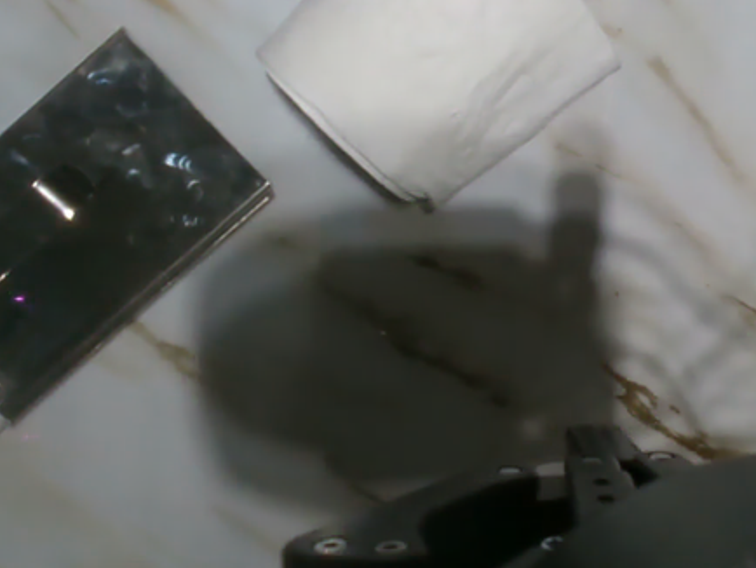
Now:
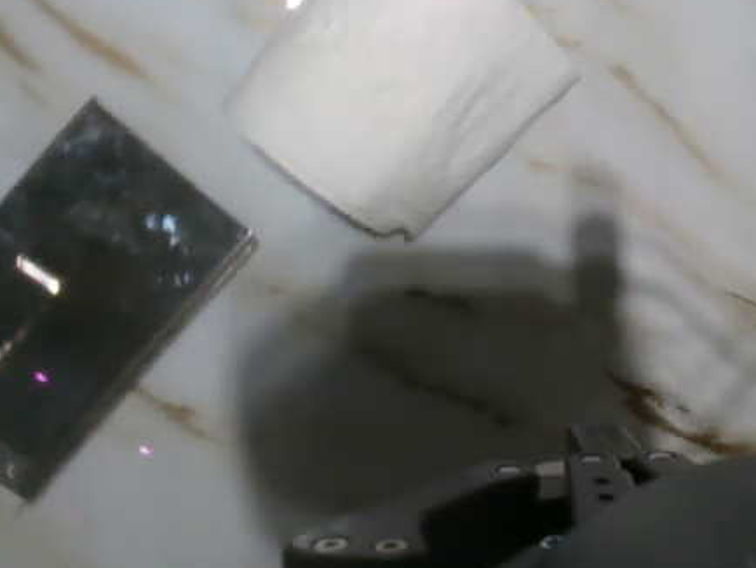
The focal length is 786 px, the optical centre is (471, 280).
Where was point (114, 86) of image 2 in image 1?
[146, 20]
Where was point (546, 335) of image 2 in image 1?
[549, 320]
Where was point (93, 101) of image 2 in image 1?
[121, 33]
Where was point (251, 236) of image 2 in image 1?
[268, 186]
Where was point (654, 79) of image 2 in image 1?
[690, 77]
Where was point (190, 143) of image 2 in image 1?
[216, 84]
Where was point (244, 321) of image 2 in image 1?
[250, 270]
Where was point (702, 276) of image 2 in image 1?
[711, 280]
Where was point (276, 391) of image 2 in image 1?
[273, 343]
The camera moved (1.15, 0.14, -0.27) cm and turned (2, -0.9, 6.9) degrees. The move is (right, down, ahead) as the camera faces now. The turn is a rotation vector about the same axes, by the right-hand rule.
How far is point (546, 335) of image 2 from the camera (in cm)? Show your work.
Match in image 1: (549, 320)
Lens distortion: small
Without the rotation = (549, 320) rotated by (-2, 0.9, -6.9) degrees = (568, 337)
Disparity in x = 568 - 546 = 22 px
Pixels from centre = 568 - 471 = 97 px
Depth = (focal length × move right - pixels from centre × move ahead) / disparity = (786 × 1.15 - 97 × (-0.27)) / 22 = (903.9 - (-26.19)) / 22 = 930.09 / 22 = 42.3 cm
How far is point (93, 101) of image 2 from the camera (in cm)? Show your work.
Match in image 1: (121, 33)
Lens distortion: small
Without the rotation = (121, 33) rotated by (-2, 0.9, -6.9) degrees = (114, 107)
Disparity in x = 114 - 93 = 21 px
Pixels from centre = 114 - 471 = -357 px
Depth = (focal length × move right - pixels from centre × move ahead) / disparity = (786 × 1.15 - (-357) × (-0.27)) / 21 = (903.9 - 96.39) / 21 = 807.51 / 21 = 38.5 cm
